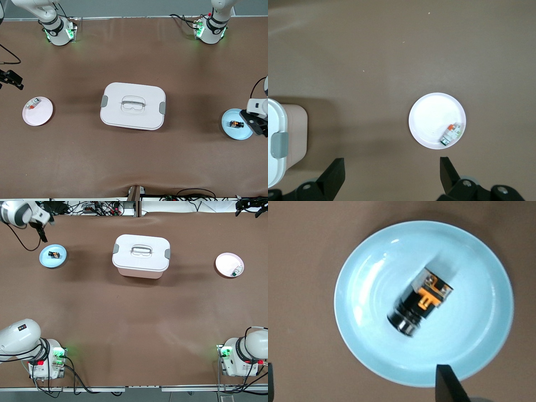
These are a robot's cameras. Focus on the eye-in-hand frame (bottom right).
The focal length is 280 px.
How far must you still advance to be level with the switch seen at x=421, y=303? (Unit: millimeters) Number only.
99
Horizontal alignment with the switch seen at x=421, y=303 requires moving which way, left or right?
right
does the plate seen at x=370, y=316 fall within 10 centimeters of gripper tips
no
